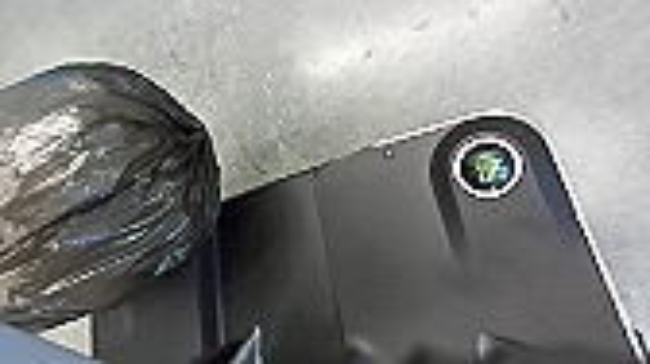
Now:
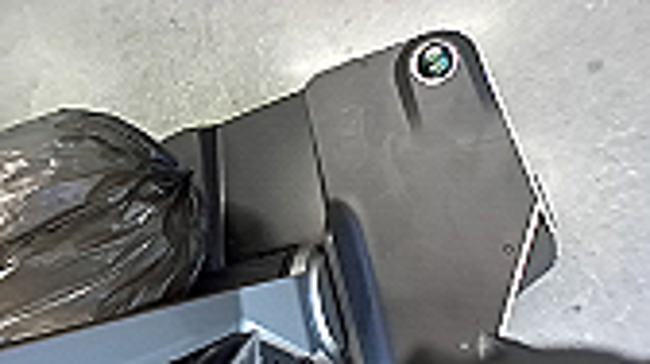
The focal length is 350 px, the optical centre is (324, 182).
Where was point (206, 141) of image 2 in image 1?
hidden
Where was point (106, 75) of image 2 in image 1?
hidden
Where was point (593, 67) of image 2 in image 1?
out of view
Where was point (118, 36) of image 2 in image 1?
hidden
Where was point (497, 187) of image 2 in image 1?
out of view
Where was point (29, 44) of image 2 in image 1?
hidden
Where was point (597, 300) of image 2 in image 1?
out of view
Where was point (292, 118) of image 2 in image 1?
[300, 204]
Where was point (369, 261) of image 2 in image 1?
out of view
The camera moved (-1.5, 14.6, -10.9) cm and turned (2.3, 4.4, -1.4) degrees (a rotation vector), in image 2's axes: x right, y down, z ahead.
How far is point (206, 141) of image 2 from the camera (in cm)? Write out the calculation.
Same point in image 1: hidden, so can't triangulate
Depth by eye ≈ 57.4 cm
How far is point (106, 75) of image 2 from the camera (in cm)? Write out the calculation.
Same point in image 1: hidden, so can't triangulate
Depth by eye ≈ 100.1 cm
